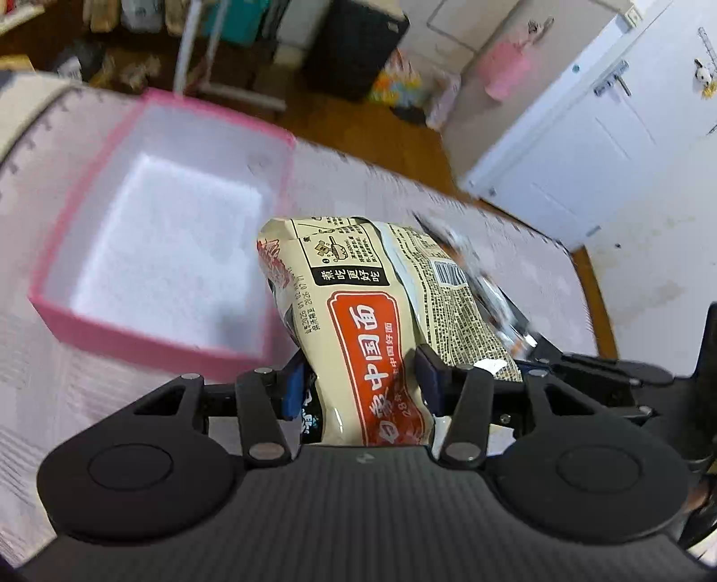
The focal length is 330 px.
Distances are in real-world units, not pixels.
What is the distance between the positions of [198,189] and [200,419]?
1.309 feet

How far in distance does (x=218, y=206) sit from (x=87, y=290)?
0.663 ft

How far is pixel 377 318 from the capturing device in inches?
5.72

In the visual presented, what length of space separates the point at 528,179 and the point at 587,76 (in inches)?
24.48

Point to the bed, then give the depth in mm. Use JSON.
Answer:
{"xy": [516, 260], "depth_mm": 646}

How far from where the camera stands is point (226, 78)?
3.796 feet

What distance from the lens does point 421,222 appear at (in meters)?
0.565

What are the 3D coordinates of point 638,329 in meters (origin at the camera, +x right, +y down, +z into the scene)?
(1.527, 0.283, 1.357)

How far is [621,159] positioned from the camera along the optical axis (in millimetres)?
1254

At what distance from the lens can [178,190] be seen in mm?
381

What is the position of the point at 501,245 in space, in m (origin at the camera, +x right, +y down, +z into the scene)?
(0.289, -0.068, 0.648)

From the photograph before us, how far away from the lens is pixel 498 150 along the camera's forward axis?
134.2 centimetres

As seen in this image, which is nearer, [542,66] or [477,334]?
[477,334]

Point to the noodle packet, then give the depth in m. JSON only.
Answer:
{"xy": [359, 305], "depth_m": 0.146}

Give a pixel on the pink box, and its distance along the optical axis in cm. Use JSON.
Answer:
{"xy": [112, 331], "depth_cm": 19.6}

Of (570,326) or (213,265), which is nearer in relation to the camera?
(213,265)

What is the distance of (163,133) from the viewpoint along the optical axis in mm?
350

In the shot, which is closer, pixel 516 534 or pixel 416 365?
pixel 516 534

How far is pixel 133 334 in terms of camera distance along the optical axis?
19.7 cm

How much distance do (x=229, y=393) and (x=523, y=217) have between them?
1.890 meters
